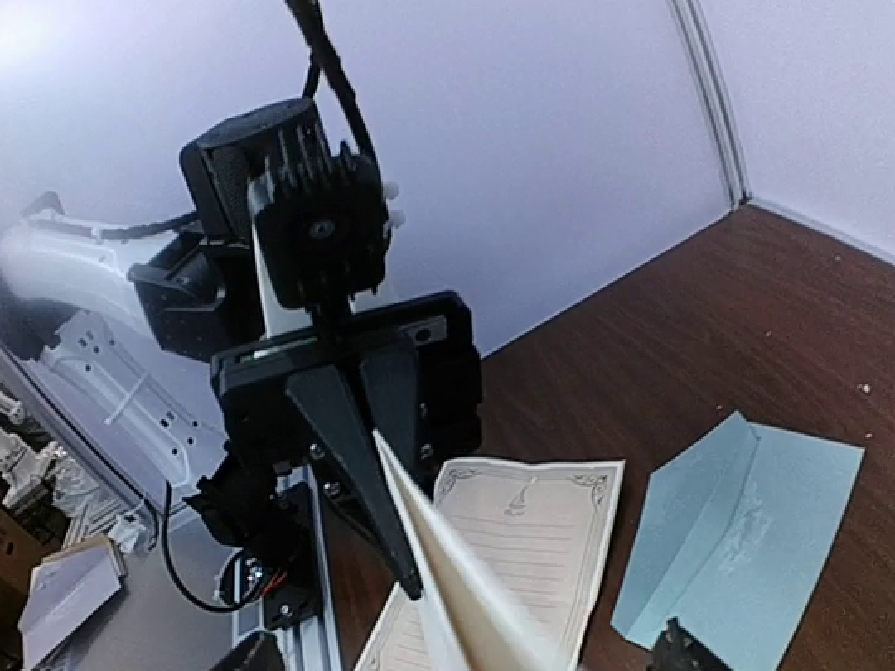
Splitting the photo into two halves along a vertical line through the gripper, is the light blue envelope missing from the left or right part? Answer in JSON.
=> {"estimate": "left"}
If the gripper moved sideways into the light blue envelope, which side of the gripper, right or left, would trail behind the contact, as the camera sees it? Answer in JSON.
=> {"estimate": "left"}
